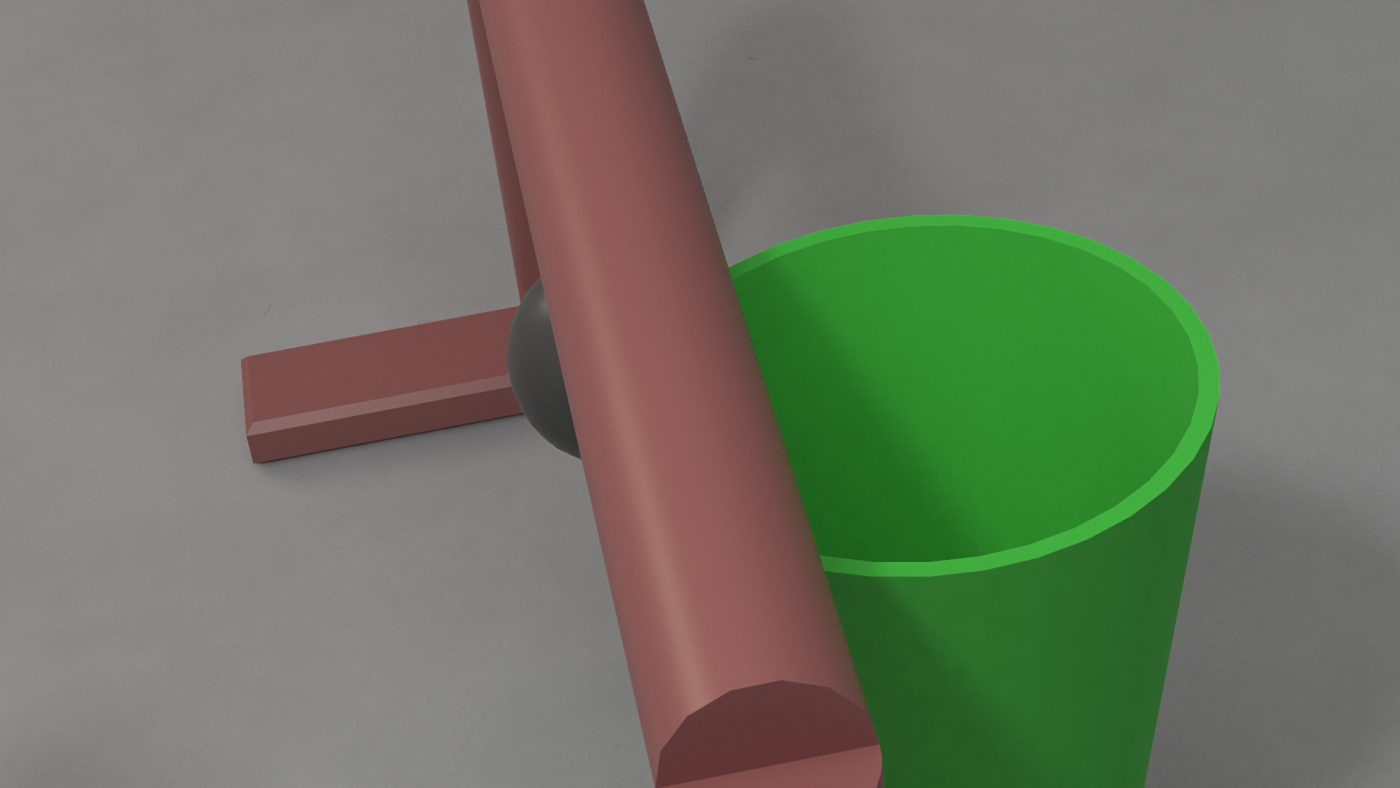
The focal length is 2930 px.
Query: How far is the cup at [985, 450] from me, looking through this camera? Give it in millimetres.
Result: Approximately 481 mm.
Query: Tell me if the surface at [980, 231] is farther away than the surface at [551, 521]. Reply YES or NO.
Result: NO.
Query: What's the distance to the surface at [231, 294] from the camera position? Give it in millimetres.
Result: Approximately 725 mm.
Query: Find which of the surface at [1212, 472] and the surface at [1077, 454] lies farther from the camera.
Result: The surface at [1212, 472].
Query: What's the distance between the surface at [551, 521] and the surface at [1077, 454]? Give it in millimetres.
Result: Approximately 195 mm.
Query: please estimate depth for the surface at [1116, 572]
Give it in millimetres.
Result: Approximately 409 mm.
